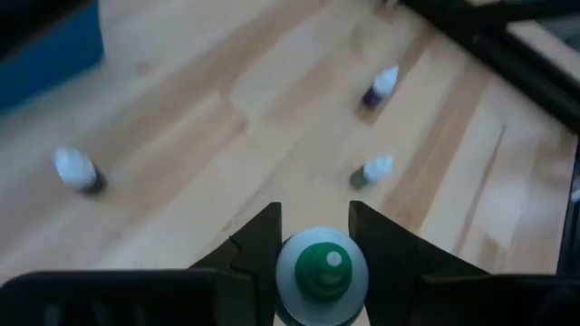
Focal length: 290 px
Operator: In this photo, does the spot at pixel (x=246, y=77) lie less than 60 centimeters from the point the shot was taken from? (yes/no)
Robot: Yes
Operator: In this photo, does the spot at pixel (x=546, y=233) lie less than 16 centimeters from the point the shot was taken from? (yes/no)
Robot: No
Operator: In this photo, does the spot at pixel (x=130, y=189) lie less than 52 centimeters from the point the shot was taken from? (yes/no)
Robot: Yes
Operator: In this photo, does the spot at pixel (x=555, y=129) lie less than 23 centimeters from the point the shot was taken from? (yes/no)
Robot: No
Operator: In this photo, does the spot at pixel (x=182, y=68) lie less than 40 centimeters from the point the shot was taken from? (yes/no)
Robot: Yes
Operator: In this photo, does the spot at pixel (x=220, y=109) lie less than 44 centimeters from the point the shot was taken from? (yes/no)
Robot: Yes
